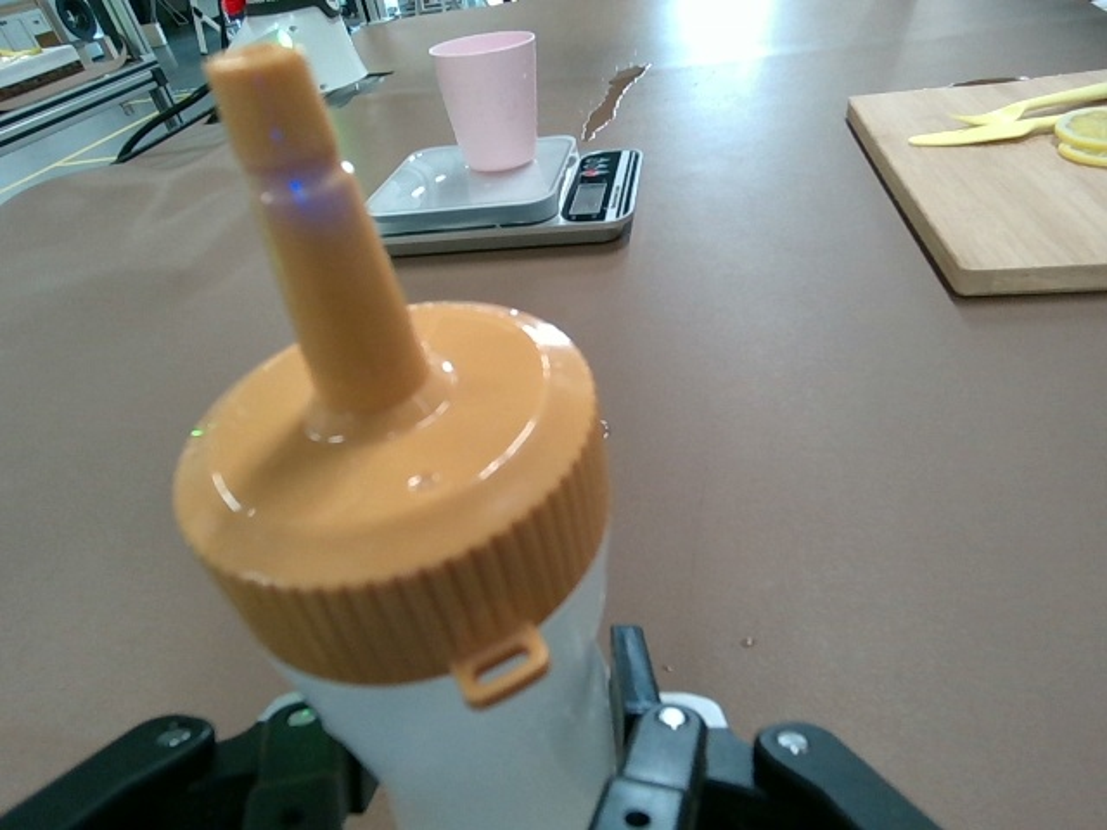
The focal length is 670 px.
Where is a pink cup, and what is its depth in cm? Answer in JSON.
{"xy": [486, 73], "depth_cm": 45.0}
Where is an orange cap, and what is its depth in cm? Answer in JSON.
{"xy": [393, 517], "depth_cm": 7.1}
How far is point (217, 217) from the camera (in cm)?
63.0
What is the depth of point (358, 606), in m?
0.071
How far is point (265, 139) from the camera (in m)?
0.064
